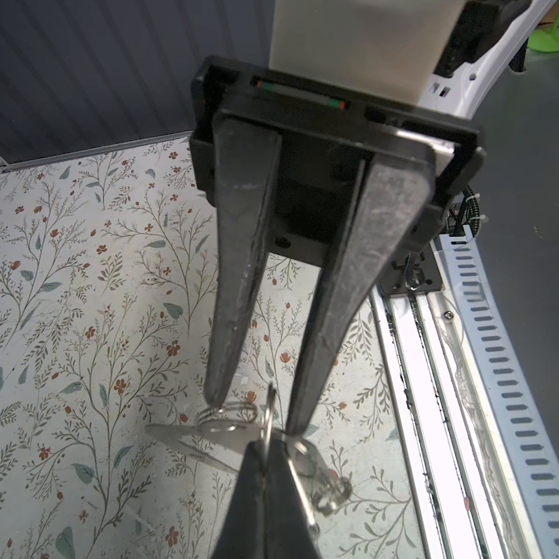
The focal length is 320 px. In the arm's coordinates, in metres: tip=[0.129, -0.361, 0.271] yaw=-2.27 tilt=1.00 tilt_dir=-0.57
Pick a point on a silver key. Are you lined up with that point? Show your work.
Silver key: pixel (179, 436)
Spot straight below the gripper: (311, 467)
Offset right in the picture ≈ -0.141 m
Offset up in the picture ≈ 0.030 m
Picture right, in the arm's axes = (cos(yaw), sin(yaw)) = (cos(-2.27), sin(-2.27)) = (-0.644, -0.765)
Picture up, in the arm's axes = (-sin(yaw), cos(yaw)) = (0.765, -0.644)
Move = offset right × picture right + offset up × picture up = -0.141 × (-0.644, -0.765) + 0.030 × (0.765, -0.644) = (0.114, 0.089) m
New position = tip + move = (0.129, -0.361) + (0.114, 0.089) = (0.243, -0.272) m
Distance to move = √(0.114² + 0.089²) = 0.145 m
Lined up (within 0.02 m)? 0.145 ≥ 0.02, so no
